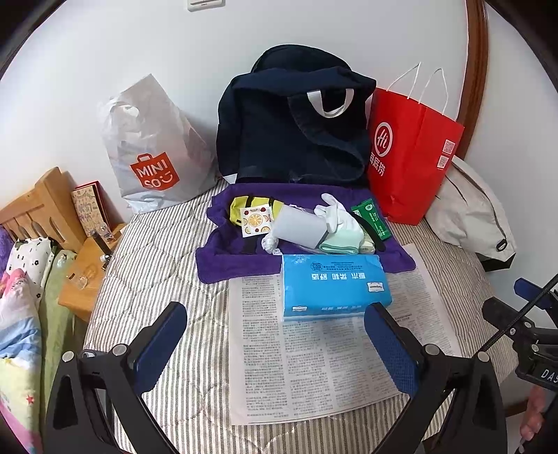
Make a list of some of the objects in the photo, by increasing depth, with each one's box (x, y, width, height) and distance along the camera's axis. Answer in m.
1. newspaper sheet: [228, 244, 233, 181]; 0.248 m
2. blue tissue pack: [283, 254, 109, 67]; 0.275 m
3. red paper bag: [368, 86, 95, 139]; 0.311 m
4. purple cloth: [196, 183, 219, 101]; 0.331 m
5. white plastic bag: [101, 74, 116, 139]; 0.352 m
6. red paper bag: [130, 152, 50, 39]; 0.375 m
7. dark blue backpack: [216, 45, 160, 140]; 0.376 m
8. white glove: [314, 193, 50, 61]; 0.377 m

